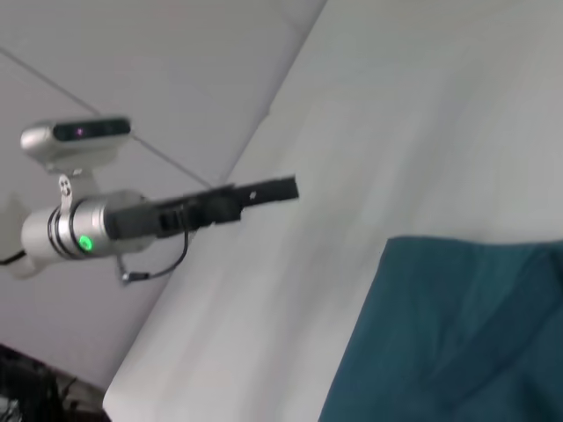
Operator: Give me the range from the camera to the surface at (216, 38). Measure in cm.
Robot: 100.6 cm.
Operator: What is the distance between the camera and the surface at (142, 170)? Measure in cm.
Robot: 94.4 cm.
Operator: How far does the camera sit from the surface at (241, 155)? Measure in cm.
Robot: 101.9 cm.
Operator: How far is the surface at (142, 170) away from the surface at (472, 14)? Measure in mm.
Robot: 600 mm.
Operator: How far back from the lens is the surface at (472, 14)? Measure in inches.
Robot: 22.7 in.
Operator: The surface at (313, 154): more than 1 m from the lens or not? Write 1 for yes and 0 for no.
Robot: 0
